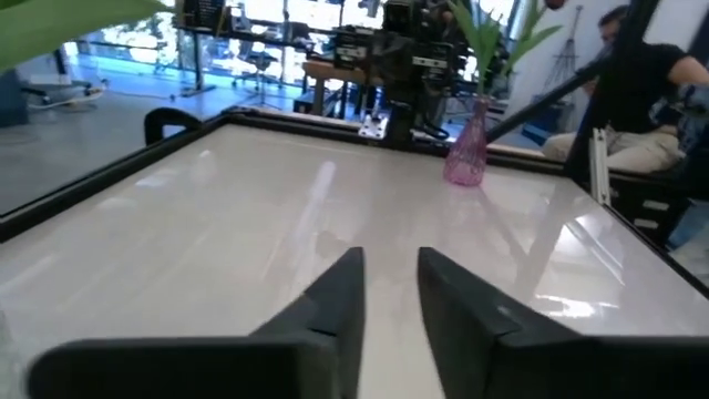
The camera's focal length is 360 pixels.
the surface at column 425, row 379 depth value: 26.3 centimetres
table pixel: column 510, row 233
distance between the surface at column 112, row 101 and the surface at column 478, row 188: 417.5 centimetres
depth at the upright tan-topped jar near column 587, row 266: can't see any upright tan-topped jar
